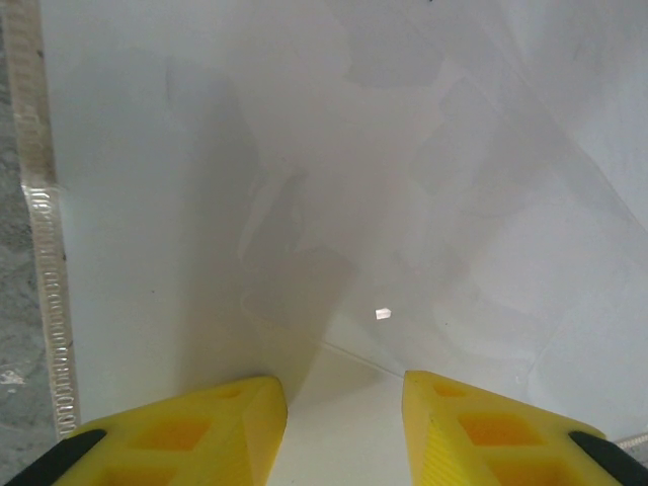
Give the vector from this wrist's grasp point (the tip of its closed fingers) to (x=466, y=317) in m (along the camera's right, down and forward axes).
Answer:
(0.035, -0.016, 0.011)

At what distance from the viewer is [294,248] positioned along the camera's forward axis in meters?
0.083

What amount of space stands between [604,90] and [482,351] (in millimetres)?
78

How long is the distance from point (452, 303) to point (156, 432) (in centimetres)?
7.1

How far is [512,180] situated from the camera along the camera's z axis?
104mm

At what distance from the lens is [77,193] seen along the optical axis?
69 mm

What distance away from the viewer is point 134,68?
0.224 feet

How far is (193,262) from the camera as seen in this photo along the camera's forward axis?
0.078m

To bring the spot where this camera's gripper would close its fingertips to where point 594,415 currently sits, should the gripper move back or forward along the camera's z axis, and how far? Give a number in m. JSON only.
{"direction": "forward", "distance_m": 0.035}

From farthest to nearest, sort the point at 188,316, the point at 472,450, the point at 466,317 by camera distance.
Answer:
the point at 466,317, the point at 188,316, the point at 472,450

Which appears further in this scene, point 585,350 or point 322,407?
point 585,350

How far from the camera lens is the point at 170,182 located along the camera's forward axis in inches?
2.92

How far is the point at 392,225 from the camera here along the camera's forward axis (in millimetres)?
91

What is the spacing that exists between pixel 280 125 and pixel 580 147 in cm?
8.5

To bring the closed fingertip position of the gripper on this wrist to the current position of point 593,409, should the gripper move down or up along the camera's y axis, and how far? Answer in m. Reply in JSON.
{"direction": "down", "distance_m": 0.019}

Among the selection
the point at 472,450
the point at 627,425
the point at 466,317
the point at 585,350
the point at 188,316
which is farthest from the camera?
the point at 627,425

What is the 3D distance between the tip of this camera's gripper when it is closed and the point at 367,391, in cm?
0.9

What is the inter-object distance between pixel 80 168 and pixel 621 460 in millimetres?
96

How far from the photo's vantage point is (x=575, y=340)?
12.5 cm

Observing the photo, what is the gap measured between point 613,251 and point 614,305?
1.9 cm

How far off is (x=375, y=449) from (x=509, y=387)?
45 mm

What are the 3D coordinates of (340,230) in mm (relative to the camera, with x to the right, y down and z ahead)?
(3, -3, 87)

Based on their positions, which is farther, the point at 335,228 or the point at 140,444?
the point at 335,228

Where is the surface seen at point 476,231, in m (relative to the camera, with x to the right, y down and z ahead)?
(0.038, -0.003, 0.103)

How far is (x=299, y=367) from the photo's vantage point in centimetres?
9.0

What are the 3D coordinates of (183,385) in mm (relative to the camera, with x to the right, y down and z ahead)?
(-31, 31, 85)

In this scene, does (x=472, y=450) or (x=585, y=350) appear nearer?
(x=472, y=450)
